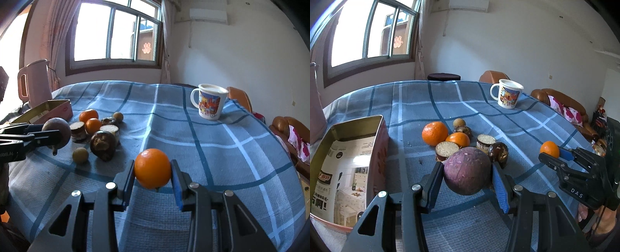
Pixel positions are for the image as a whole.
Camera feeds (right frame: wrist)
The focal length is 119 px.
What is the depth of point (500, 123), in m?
0.31
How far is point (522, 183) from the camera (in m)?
0.16
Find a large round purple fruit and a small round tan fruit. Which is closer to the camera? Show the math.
Large round purple fruit: pixel (467, 170), depth ~ 9.5 cm
Small round tan fruit: pixel (459, 122), depth ~ 25.0 cm
Comparison: 9.5 < 25.0
Closer to the camera: large round purple fruit
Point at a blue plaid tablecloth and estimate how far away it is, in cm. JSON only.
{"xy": [418, 101], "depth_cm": 33.8}
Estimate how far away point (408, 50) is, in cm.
162.5
